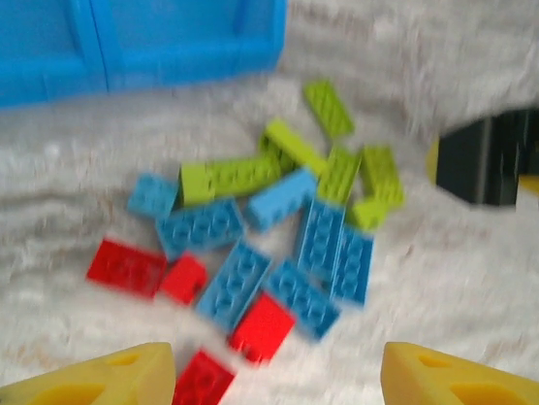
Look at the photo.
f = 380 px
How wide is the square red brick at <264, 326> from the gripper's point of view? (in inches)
1.3

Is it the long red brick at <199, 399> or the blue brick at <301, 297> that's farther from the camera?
blue brick

